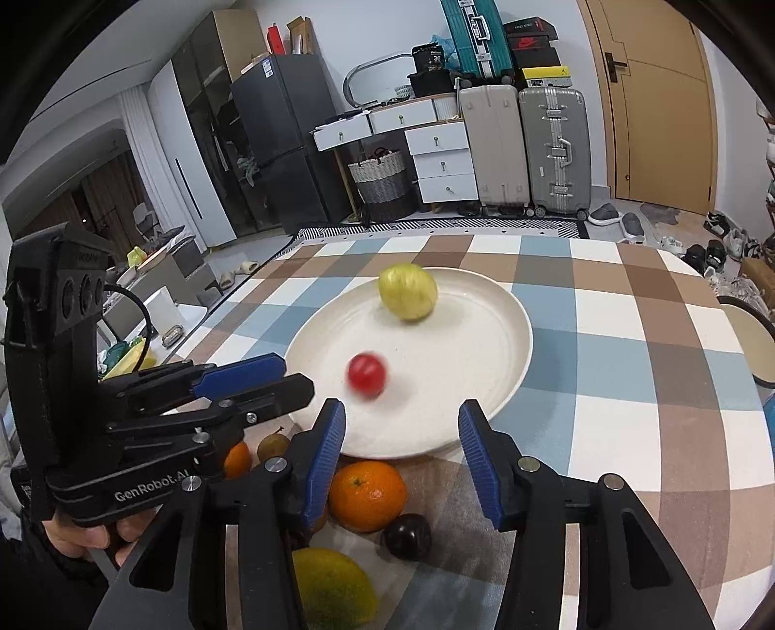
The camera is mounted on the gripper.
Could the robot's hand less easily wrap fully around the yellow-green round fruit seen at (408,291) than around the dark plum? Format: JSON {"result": "yes"}
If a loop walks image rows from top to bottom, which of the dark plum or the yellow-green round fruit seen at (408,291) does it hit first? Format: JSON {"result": "the yellow-green round fruit"}
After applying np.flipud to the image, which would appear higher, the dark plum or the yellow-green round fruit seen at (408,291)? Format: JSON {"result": "the dark plum"}
